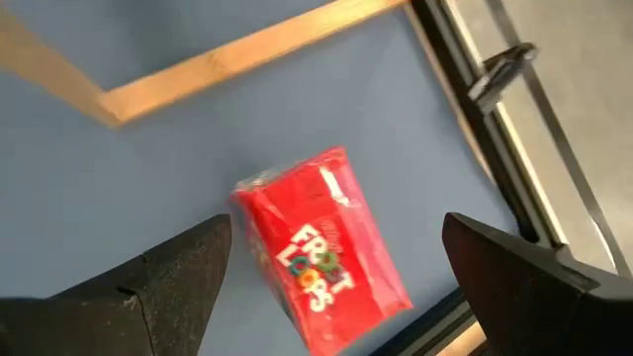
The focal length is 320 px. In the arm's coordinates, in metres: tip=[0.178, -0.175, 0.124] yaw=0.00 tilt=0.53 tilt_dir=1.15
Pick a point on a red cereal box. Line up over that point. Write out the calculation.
Red cereal box: at (317, 246)
Spot straight below the gripper: (329, 226)
Error right in the picture ~ -0.005 m
Error up in the picture ~ -0.008 m
Picture right, in the arm's axes = (cos(yaw), sin(yaw)) = (cos(0.00), sin(0.00)) = (1.000, 0.000)
Picture up, in the arm's axes = (-sin(yaw), cos(yaw)) = (0.000, 1.000)
Move = error right * picture right + error up * picture up = -0.005 * (1.000, 0.000) + (-0.008) * (0.000, 1.000) = (-0.005, -0.008) m
Goal = tip + move = (0.178, -0.175) + (-0.005, -0.008) = (0.173, -0.183) m
Length of the move = sqrt((-0.005)**2 + (-0.008)**2) = 0.009 m
Lined up before the move (within 0.02 m)? 0.009 < 0.02, so yes
